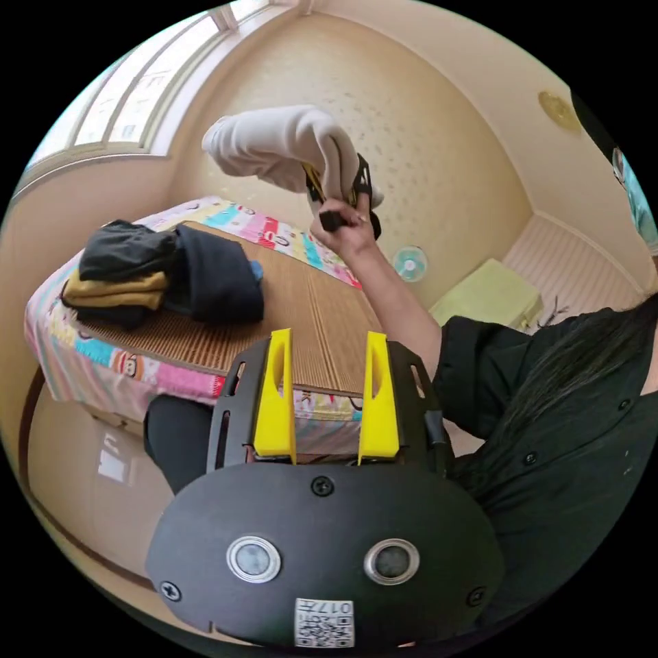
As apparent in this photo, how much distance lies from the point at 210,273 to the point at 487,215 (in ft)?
8.768

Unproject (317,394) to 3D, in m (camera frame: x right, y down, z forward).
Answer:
(-0.033, 0.139, 0.446)

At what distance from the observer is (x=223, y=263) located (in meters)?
0.415

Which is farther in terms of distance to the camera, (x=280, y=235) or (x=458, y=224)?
(x=458, y=224)

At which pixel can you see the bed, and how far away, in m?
[312, 311], 0.674 m

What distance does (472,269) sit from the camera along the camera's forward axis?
2.015 m

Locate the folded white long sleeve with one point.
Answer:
(274, 140)

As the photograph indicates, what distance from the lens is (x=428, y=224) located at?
1.571 metres

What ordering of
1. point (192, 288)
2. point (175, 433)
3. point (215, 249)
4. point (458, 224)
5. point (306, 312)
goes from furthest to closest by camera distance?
1. point (458, 224)
2. point (306, 312)
3. point (215, 249)
4. point (192, 288)
5. point (175, 433)

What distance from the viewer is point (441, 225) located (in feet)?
5.217

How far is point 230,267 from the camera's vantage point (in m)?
0.421

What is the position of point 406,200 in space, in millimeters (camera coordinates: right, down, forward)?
(671, -1206, 1405)

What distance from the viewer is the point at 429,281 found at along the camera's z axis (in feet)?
6.711

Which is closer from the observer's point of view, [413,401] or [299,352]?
[413,401]

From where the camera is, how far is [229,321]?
0.389m

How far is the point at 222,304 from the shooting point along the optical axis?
35.9 centimetres

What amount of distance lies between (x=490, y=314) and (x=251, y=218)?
2459mm

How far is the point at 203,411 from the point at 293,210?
1.556m

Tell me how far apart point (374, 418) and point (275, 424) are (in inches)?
1.53
